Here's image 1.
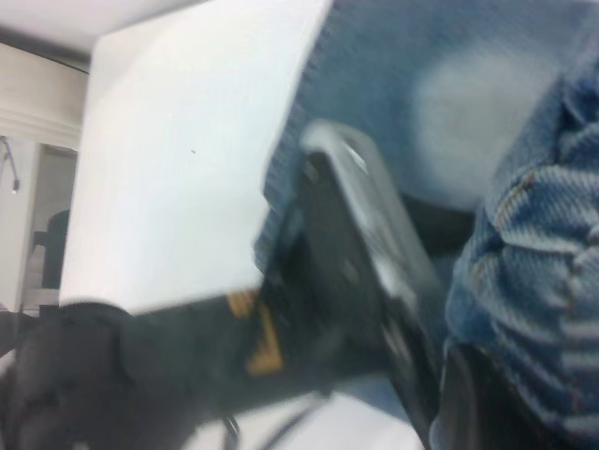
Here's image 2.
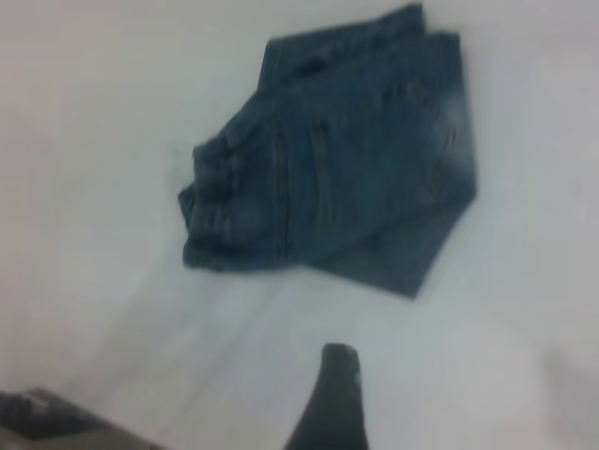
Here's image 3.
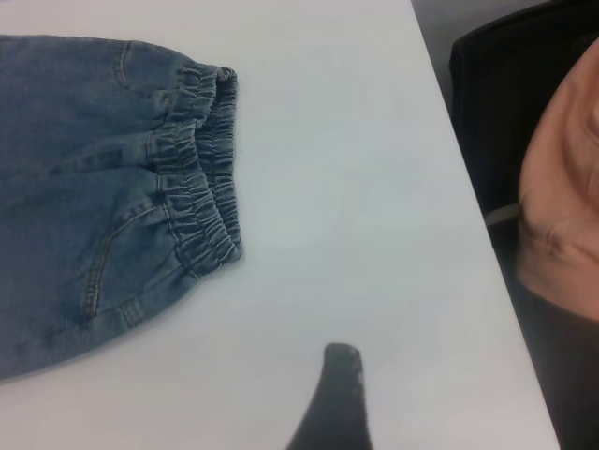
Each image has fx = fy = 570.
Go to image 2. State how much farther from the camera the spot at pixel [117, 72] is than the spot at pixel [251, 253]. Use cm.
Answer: Around 13.6 cm, I think.
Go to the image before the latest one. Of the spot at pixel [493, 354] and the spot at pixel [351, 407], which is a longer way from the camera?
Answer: The spot at pixel [493, 354].
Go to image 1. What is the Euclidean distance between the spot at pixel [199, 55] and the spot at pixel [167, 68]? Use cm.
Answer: 8.0 cm or so.
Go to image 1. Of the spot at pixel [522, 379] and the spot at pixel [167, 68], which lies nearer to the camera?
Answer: Should be the spot at pixel [522, 379].
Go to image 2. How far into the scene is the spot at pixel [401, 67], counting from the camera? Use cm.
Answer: Close to 56.2 cm.
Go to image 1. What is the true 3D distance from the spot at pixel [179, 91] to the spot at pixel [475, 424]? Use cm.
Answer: My estimate is 65.7 cm.
